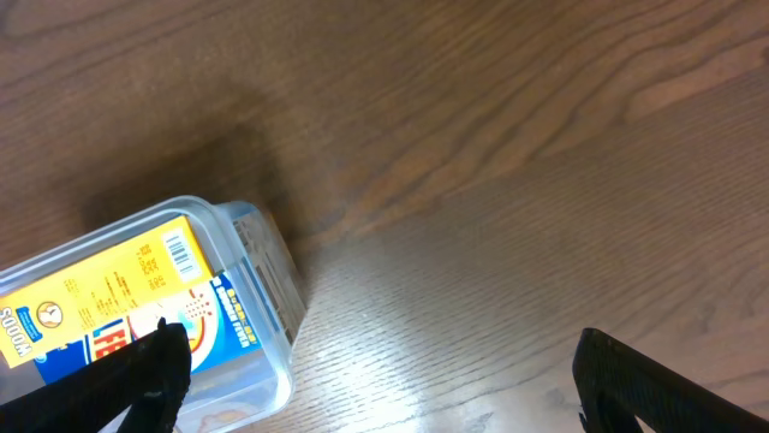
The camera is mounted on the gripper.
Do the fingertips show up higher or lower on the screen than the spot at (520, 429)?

higher

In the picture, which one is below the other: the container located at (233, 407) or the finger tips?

the container located at (233, 407)

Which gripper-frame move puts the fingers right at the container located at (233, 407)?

8.9 cm left, 13.0 cm down, 9.1 cm forward

